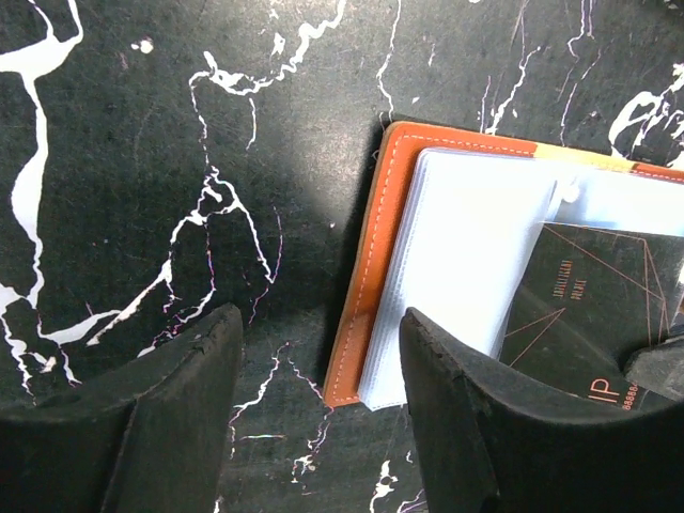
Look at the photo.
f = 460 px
### I'd like to know the distance between the spot at (307, 157) and the spot at (184, 61). Report lengths in inches. Digits only.
1.6

### Can you tell how far the spot at (522, 122) is from the camera? Report lengths in inches. Digits only.
6.0

### Straight-line distance, the spot at (451, 344) to the spot at (370, 395)? Report lengths in inches. Digits only.
3.0

